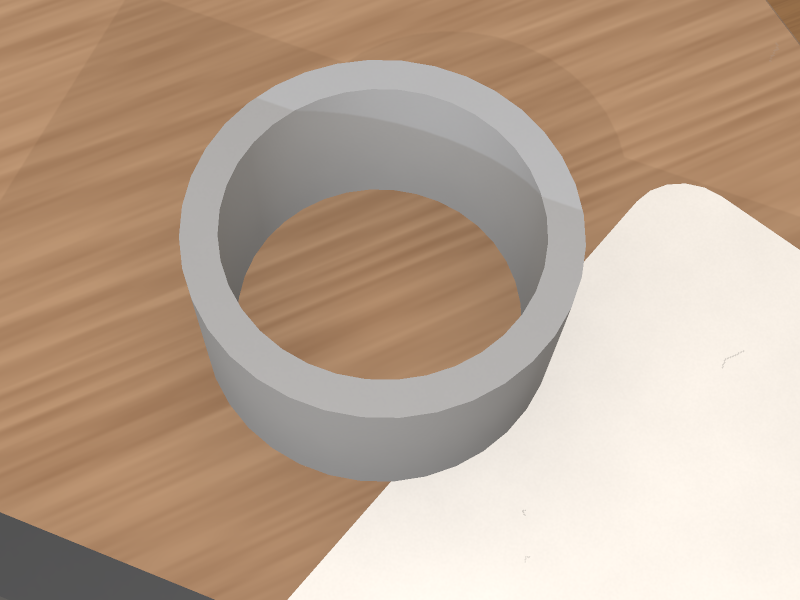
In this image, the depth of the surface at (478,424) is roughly 27 centimetres.
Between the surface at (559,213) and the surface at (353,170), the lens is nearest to the surface at (559,213).
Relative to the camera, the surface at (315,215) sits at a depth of 32 centimetres.
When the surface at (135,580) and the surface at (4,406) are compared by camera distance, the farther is the surface at (4,406).
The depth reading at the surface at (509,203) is 30 centimetres.
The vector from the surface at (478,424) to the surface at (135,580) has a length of 16 centimetres.
